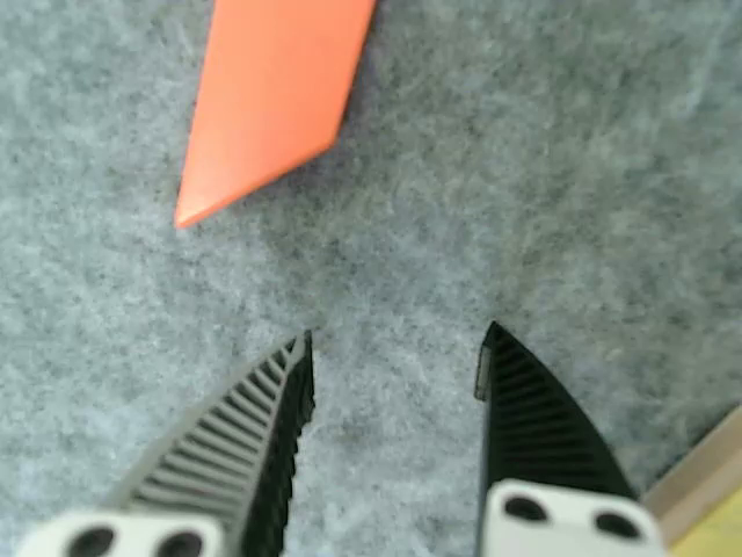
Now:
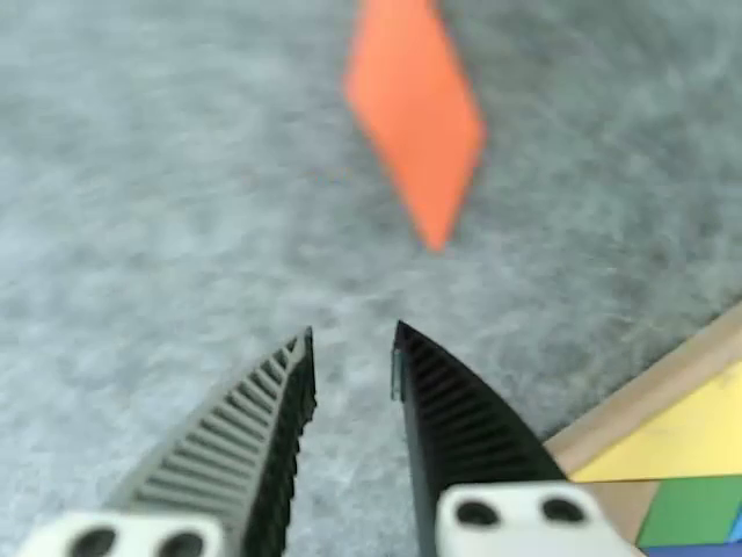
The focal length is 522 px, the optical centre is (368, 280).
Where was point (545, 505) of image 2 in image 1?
on the gripper
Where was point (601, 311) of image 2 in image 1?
[625, 387]
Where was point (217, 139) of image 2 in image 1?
[118, 305]
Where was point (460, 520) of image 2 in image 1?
on the gripper
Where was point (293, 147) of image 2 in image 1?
[205, 294]
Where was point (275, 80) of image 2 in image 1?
[160, 230]
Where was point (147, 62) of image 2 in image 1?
[17, 246]
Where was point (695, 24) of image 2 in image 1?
[651, 38]
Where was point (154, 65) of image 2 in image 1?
[26, 247]
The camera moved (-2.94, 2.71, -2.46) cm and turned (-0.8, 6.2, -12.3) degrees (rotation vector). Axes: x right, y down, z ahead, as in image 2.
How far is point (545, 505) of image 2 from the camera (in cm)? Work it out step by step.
In image 1: it moves with the camera, so can't triangulate
Estimated depth ≈ 7.5 cm
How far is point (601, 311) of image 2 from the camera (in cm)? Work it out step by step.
In image 1: (625, 387)
Lens distortion: small
Corrected for the turn = (625, 387) rotated by (0.8, -6.2, 12.3) degrees = (532, 419)
Parallax in y = 419 − 311 = 108 px
Pixels from centre = 419 − 280 = 139 px
Depth = (focal length × move down − pixels from centre × move ahead) ÷ parallax = (522 × 2.71 − 139 × (-2.46)) ÷ 108 = (1414.62 − (-341.94)) ÷ 108 = 1756.56 ÷ 108 = 16.3 cm
